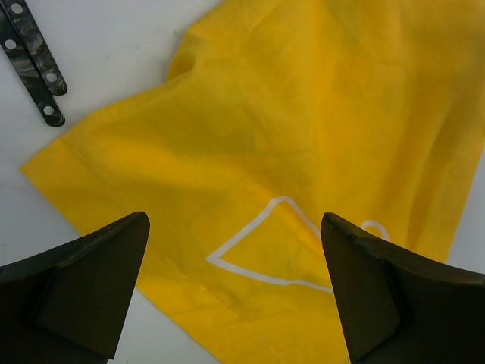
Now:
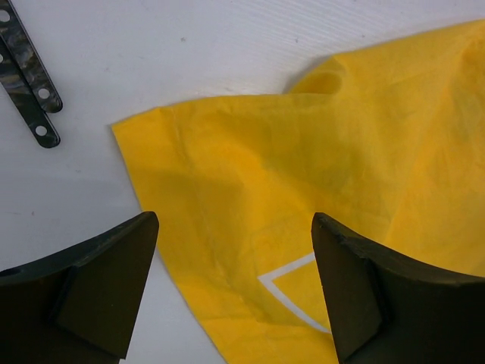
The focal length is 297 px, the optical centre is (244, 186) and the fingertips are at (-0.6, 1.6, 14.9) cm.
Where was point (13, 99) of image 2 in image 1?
[24, 82]
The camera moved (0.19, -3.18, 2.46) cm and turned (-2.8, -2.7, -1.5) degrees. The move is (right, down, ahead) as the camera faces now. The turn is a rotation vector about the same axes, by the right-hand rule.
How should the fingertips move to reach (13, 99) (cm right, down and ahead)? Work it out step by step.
Same point in image 1: (24, 82)
Lens distortion: small
Corrected for the turn = (24, 82) rotated by (2.8, 2.7, 1.5) degrees = (44, 64)
Shift in y = 64 - 99 = -35 px
Pixels from centre = 64 - 186 = -122 px
Depth = (focal length * move down - pixels from centre * move ahead) / shift = (297 * (-3.18) - (-122) * 2.46) / (-35) = (-944.46 - (-300.12)) / (-35) = -644.34 / (-35) = 18.4 cm
Right of the camera ≈ -14.5 cm
Down from the camera ≈ -5.4 cm
From the fingertips = (right, down, depth) - fingertips = (-14.5, -5.4, 18.4) - (-0.6, 1.6, 14.9) = (-13.9, -7.0, 3.5) cm
Between the fingers? no
